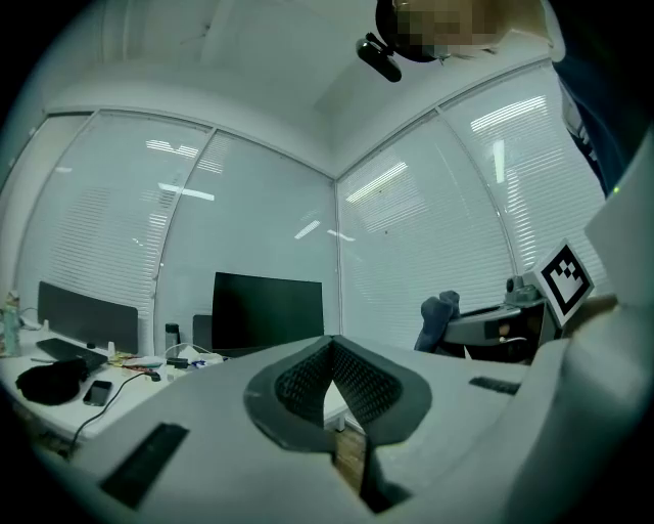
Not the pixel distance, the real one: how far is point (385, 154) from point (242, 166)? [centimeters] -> That's roughly 118.7 cm.
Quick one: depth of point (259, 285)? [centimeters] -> Depth: 74.9 cm.
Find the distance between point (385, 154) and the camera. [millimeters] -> Depth: 1135 mm.
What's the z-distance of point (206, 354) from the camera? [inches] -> About 21.4 in from the camera.
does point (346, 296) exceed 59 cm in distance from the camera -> yes
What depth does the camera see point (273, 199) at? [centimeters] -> It's roughly 112.2 cm from the lens.
